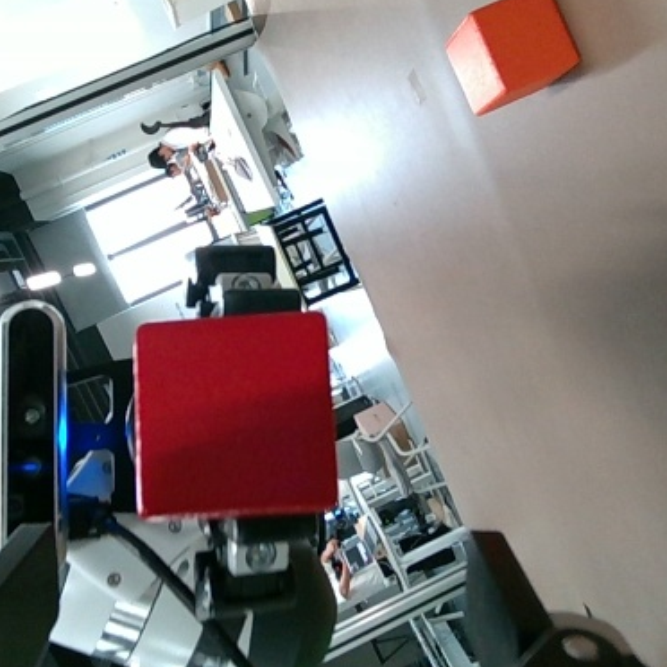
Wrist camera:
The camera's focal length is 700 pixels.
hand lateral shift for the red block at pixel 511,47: 121 millimetres to the right
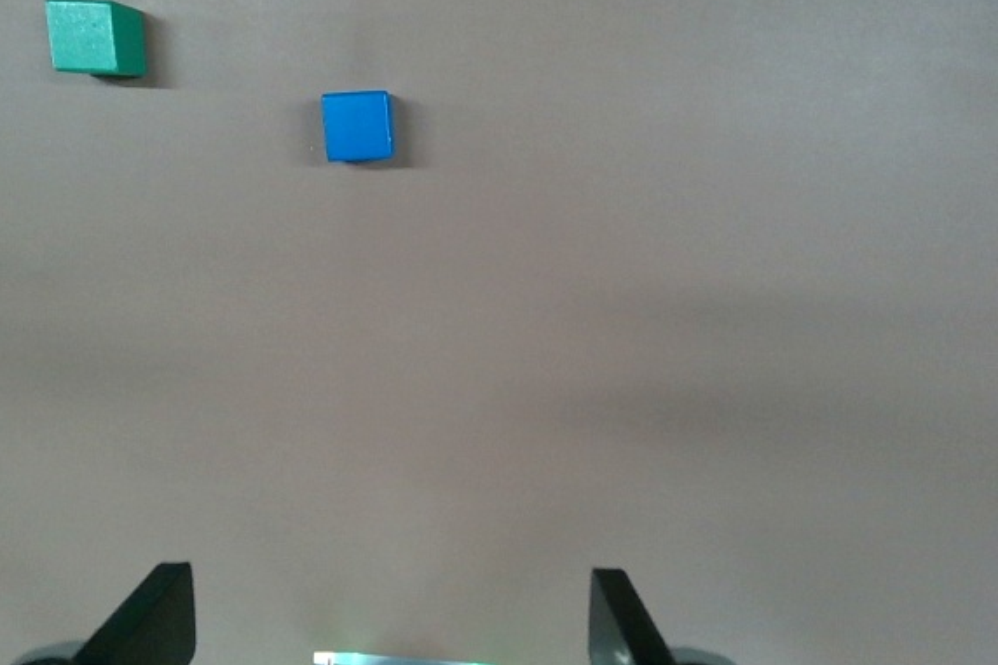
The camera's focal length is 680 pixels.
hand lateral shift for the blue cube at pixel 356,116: 50 millimetres to the left
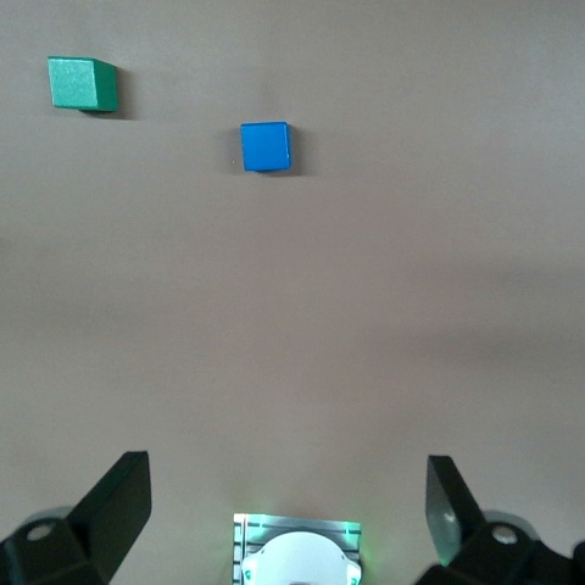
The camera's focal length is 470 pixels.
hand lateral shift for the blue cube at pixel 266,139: 48 millimetres to the left
